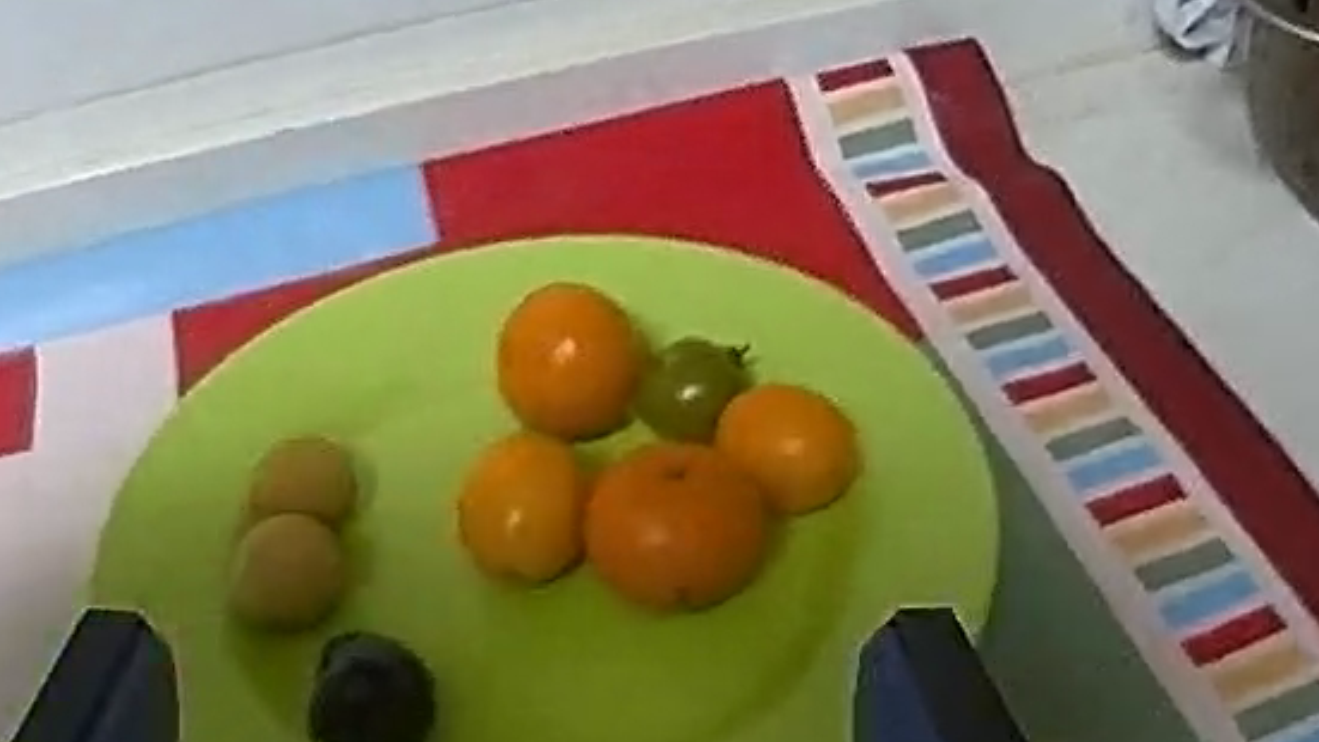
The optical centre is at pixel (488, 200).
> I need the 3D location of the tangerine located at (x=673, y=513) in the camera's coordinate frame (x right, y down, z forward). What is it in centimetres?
(3.5, 6.1, 32.6)
